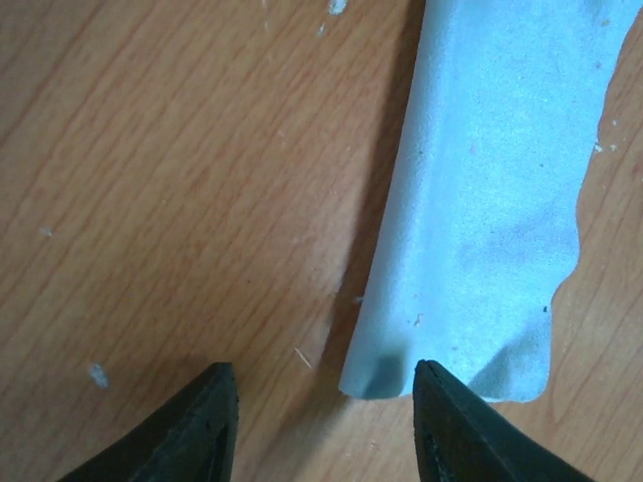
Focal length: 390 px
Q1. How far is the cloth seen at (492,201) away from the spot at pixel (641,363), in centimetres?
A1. 8.5 centimetres

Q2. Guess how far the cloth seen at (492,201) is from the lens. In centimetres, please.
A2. 11.0 centimetres

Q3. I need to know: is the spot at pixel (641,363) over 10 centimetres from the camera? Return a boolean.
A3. True

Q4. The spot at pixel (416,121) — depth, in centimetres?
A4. 10.0 centimetres

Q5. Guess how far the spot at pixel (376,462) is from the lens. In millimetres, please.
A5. 111 millimetres

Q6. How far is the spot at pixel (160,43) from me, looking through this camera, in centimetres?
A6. 8.4 centimetres

